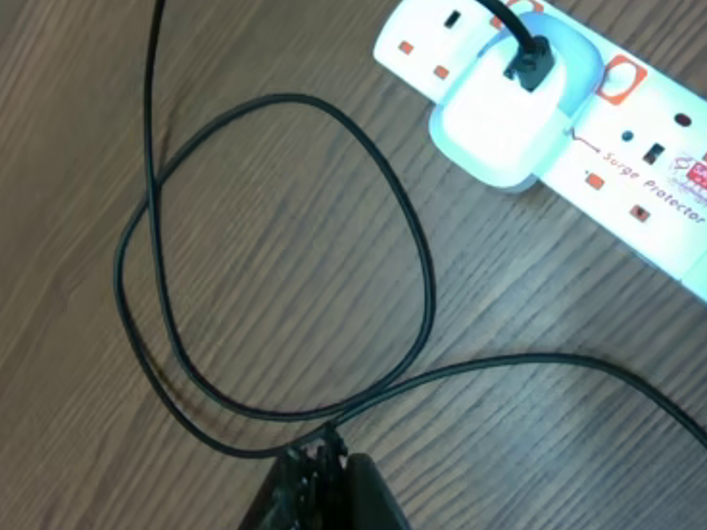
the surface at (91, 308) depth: 40 cm.
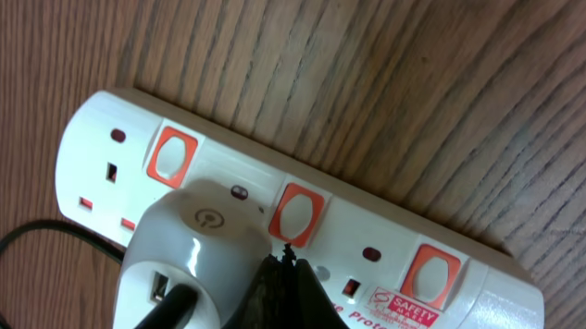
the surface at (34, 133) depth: 16 cm.
